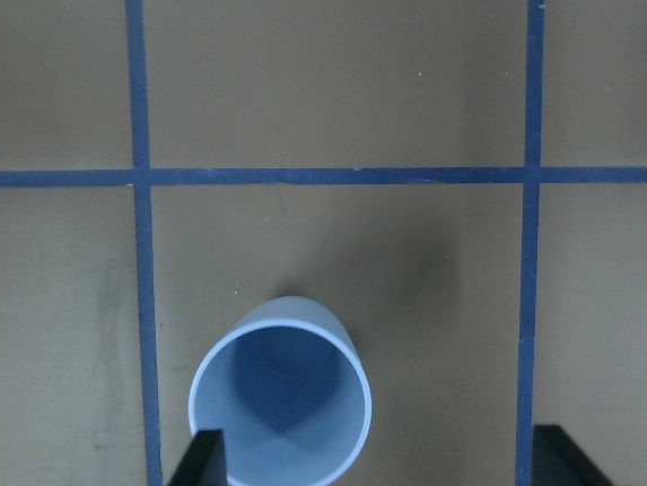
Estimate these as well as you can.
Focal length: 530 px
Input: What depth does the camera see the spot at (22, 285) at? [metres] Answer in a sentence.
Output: The spot at (22, 285) sits about 0.33 m away.
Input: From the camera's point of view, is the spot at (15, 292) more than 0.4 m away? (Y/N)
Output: N
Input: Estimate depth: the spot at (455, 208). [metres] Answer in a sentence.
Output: It's about 0.32 m away.
